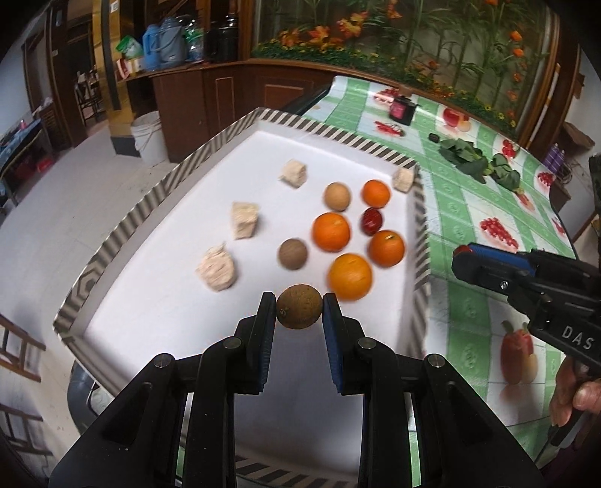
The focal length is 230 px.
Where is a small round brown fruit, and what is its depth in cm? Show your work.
Location: (299, 304)
Edges: (299, 284), (299, 329)
Size in the image = 329 - 284 = 45 px
Physical size ≈ 2.3 cm
Distance from the camera = focal length · physical size / size in the image = 230 · 2.3 / 45 = 11.8 cm
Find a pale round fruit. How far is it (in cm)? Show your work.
Location: (337, 195)
Edges: (324, 190), (349, 202)
Size in the image = √((349 - 324)² + (202 - 190)²) = 28 px
Physical size ≈ 2.6 cm
Distance from the camera = focal length · physical size / size in the image = 230 · 2.6 / 28 = 21.4 cm
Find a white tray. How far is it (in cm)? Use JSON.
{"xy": [138, 302], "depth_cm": 13.7}
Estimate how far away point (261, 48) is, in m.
0.959
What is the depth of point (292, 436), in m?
0.104
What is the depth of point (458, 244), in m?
0.224
